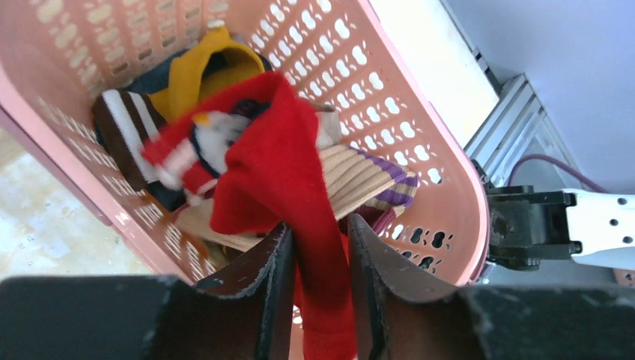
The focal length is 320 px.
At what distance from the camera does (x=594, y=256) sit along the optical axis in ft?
1.766

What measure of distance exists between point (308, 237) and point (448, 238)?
0.162 m

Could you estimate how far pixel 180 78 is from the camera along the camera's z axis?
237 millimetres

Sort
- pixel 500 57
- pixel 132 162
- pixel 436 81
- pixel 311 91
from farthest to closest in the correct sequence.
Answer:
1. pixel 500 57
2. pixel 436 81
3. pixel 311 91
4. pixel 132 162

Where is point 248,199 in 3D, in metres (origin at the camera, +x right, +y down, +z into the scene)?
(-0.033, 0.008, 0.143)

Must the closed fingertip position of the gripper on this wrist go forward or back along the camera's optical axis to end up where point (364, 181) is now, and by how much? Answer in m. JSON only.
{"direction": "forward", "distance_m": 0.109}

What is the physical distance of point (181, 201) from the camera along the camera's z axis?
0.233m

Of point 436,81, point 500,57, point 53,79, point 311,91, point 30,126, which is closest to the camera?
point 30,126

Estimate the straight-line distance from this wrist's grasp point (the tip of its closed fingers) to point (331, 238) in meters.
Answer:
0.025

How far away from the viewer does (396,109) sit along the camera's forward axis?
243 millimetres

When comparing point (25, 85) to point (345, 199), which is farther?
point (345, 199)

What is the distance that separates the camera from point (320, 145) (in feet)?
0.918

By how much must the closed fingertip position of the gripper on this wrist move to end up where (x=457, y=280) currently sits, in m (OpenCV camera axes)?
(0.091, 0.049, 0.068)

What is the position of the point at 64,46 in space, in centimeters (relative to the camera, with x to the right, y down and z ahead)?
(-14.4, -7.4, 17.8)

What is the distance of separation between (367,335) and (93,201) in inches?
4.82

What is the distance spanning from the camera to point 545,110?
1.908 ft

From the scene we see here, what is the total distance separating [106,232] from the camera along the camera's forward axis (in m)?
0.276

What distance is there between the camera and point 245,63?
24.0 cm

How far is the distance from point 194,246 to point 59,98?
11.5cm

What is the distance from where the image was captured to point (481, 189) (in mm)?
236

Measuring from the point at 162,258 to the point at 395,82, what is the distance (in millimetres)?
181

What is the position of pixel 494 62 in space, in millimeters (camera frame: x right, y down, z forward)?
(310, -211, 578)

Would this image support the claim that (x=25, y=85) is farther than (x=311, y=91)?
No

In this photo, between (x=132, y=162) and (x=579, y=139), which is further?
(x=579, y=139)

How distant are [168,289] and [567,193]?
0.373 meters

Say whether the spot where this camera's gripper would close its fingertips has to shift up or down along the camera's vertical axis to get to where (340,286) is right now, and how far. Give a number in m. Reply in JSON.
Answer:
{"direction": "down", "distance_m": 0.022}

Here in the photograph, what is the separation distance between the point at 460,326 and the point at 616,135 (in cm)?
68.8
